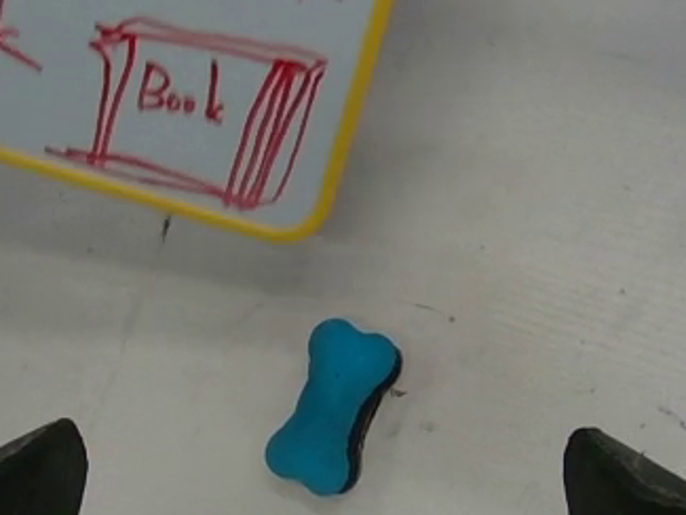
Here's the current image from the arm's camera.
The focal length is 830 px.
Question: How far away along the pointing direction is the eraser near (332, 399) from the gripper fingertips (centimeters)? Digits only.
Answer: 12.4

